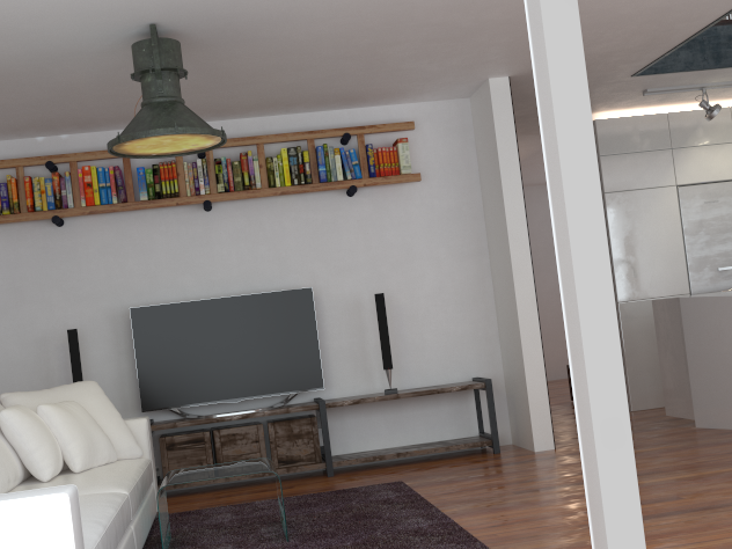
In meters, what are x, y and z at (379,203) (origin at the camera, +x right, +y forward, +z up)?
(0.09, 7.30, 0.50)

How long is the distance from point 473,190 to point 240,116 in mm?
1731

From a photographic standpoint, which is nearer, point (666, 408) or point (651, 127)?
point (666, 408)

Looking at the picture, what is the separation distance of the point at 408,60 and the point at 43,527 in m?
4.09

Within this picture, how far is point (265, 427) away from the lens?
709cm

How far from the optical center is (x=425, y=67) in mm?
6410

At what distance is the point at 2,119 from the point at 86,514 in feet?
11.6

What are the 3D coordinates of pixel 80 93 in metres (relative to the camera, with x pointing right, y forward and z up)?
(-1.66, 6.01, 1.05)

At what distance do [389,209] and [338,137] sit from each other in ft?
2.04

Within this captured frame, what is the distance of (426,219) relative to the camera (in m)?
7.34

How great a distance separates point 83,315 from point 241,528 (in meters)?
2.46

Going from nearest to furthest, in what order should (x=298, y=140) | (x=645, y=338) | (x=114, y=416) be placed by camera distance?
(x=114, y=416)
(x=298, y=140)
(x=645, y=338)

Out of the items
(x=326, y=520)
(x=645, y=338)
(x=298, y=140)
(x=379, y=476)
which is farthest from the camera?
(x=645, y=338)

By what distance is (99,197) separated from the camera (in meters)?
6.86

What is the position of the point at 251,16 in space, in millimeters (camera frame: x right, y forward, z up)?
(-551, 4995, 1241)

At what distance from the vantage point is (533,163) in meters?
11.2

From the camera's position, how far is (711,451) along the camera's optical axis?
5.95 m

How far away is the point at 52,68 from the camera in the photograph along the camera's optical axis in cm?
545

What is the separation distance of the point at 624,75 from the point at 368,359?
2709 millimetres

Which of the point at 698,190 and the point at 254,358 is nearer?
the point at 254,358

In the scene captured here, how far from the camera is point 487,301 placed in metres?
7.36

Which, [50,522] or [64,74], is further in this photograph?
[64,74]

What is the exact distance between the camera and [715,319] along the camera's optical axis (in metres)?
6.80
